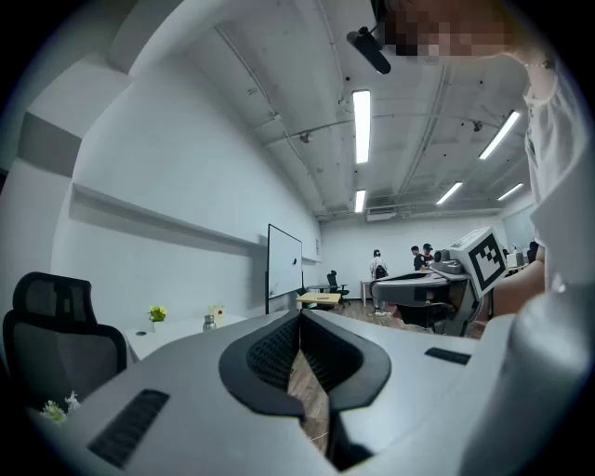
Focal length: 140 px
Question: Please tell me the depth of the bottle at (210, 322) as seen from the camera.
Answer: It's 60.9 centimeters away.

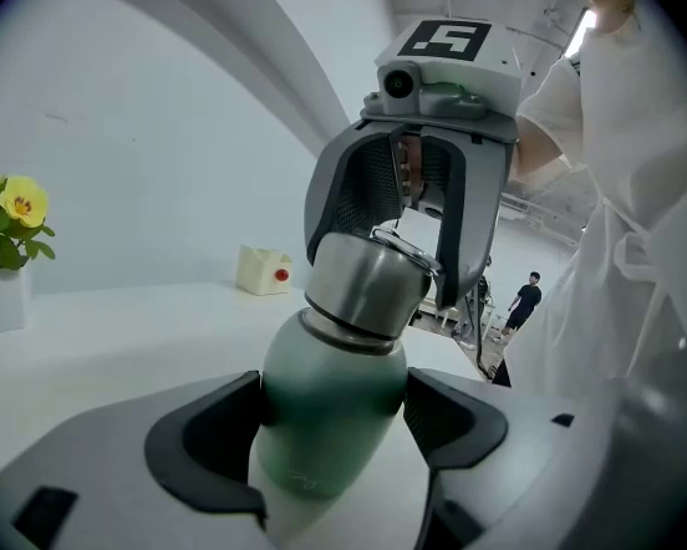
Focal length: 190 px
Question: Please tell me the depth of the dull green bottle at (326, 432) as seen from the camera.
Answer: It's 7.8 centimeters away.

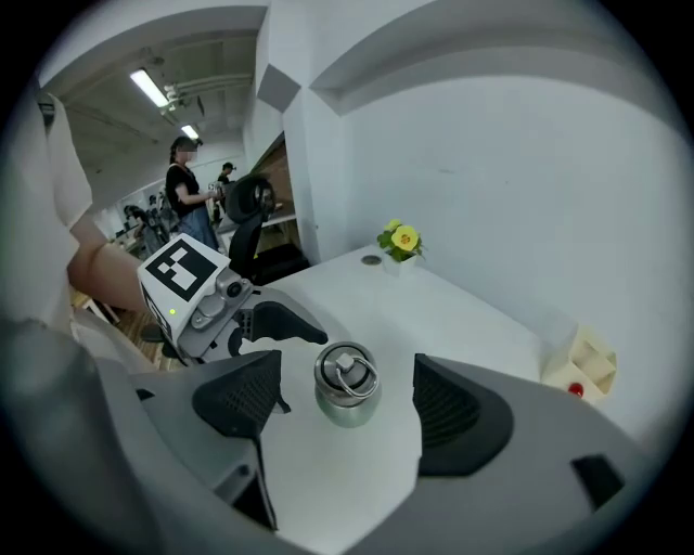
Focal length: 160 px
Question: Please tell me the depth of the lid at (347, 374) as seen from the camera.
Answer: It's 12.3 centimeters away.

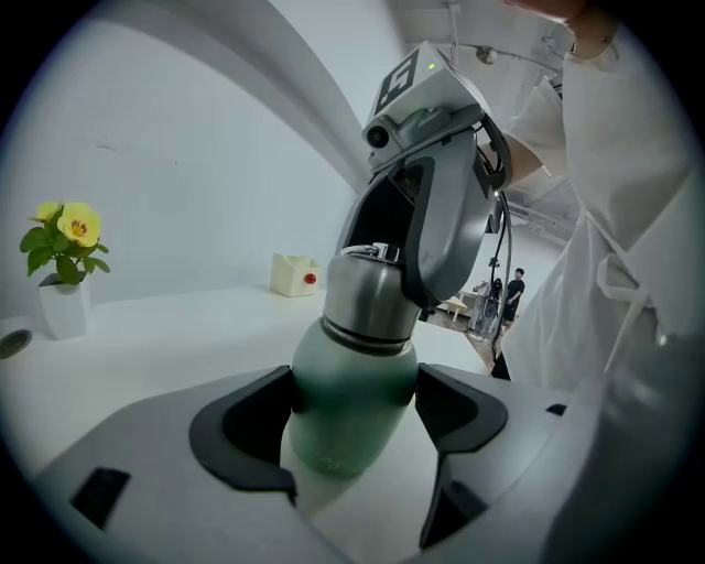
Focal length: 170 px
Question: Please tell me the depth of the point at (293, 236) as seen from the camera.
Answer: It's 69.4 centimeters away.

